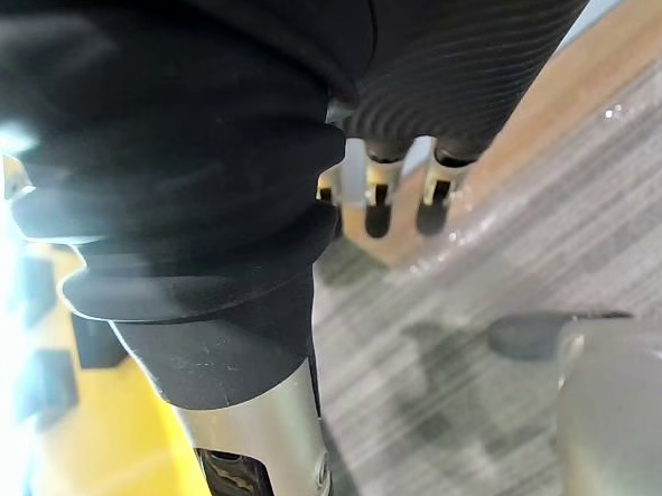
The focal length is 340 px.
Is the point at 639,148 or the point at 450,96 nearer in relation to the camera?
the point at 450,96

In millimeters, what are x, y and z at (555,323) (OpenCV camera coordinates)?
(307, 103, 458)

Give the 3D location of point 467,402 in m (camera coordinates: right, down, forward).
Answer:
(0.198, 0.225, 0.478)

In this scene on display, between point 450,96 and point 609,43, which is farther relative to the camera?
point 609,43

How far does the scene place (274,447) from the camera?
3.05 inches

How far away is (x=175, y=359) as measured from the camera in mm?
62

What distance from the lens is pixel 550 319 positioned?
46.1 cm

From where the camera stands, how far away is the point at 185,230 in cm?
5.0

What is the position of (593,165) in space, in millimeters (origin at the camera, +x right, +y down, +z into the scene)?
(370, -116, 485)

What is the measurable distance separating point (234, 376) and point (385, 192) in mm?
117

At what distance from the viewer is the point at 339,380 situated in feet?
1.862

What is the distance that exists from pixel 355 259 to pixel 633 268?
1.275 ft

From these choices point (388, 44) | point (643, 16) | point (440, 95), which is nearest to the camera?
point (388, 44)

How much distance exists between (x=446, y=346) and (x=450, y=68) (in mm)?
503

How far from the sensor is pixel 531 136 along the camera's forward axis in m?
0.488

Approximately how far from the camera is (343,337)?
0.584 meters

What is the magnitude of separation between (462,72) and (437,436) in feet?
1.751

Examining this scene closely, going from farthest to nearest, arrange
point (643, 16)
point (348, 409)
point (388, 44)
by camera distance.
point (348, 409)
point (643, 16)
point (388, 44)

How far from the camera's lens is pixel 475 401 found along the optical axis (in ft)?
1.556

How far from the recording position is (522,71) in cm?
7.8

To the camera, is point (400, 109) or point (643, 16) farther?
point (643, 16)

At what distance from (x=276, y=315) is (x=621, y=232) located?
1.821 ft

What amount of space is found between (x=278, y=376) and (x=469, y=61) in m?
0.071
